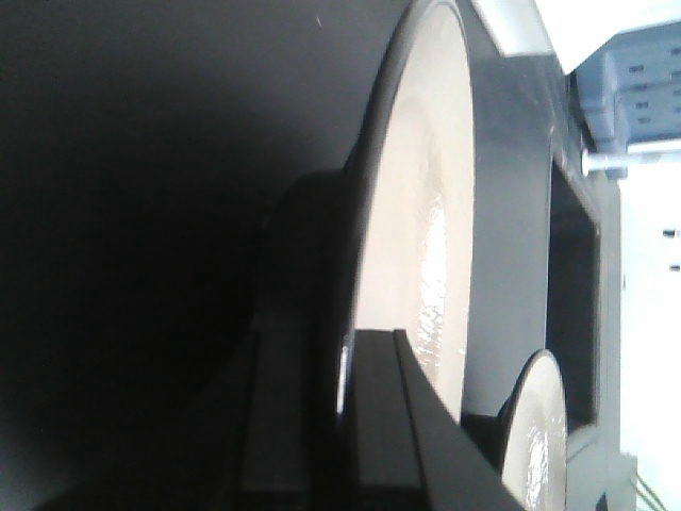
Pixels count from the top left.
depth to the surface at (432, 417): 3.2in.
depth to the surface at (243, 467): 2.7in.
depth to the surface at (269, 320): 4.0in.
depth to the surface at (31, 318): 5.2in.
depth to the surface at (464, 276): 11.2in.
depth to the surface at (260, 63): 8.1in.
